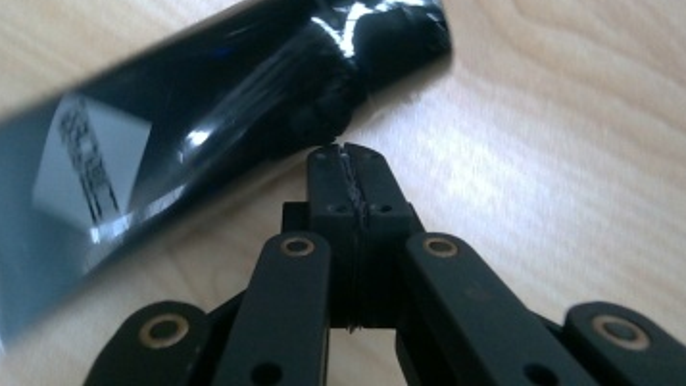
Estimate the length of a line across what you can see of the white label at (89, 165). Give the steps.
True size ≈ 2.9 cm
Edge pixels: (73, 224), (106, 105)
Size in the image = √((106 - 73)² + (224 - 105)²) = 123 px
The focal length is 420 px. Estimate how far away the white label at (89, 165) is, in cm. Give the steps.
Depth = focal length · true size / size in the image = 420 · 2.9 / 123 = 9.9 cm
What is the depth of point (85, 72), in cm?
12.5
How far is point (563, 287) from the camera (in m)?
0.126
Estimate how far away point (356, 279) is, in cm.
7.7
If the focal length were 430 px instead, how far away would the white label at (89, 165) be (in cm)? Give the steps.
Depth = focal length · true size / size in the image = 430 · 2.9 / 123 = 10.1 cm
